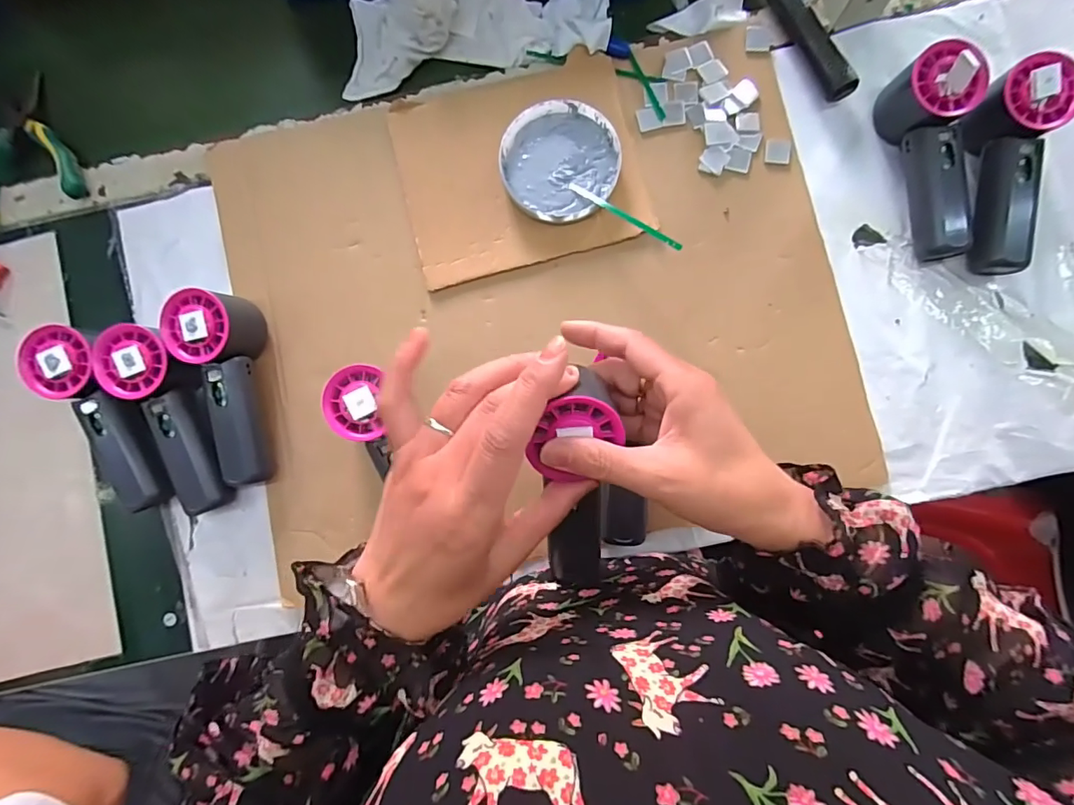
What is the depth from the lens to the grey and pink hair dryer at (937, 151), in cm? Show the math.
Edge pixels: (949, 38), (923, 262)
Actual size across the view ≈ 18.1 cm
Apparent size = sqrt((949 - 923)^2 + (262 - 38)^2) = 226 px
Focal length ≈ 490 px
Distance = focal length * actual size / apparent size = 490 * 18.1 / 226 = 39.2 cm
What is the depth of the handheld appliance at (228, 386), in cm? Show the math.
Edge pixels: (187, 287), (271, 478)
Actual size across the view ≈ 17.0 cm
Apparent size = sqrt((271 - 187)^2 + (478 - 287)^2) = 209 px
Distance = focal length * actual size / apparent size = 490 * 17.0 / 209 = 39.9 cm
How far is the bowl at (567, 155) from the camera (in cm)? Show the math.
Edge pixels: (560, 99), (560, 224)
Actual size across the view ≈ 10.7 cm
Apparent size = 224 - 99 = 125 px
Distance = focal length * actual size / apparent size = 490 * 10.7 / 125 = 41.9 cm
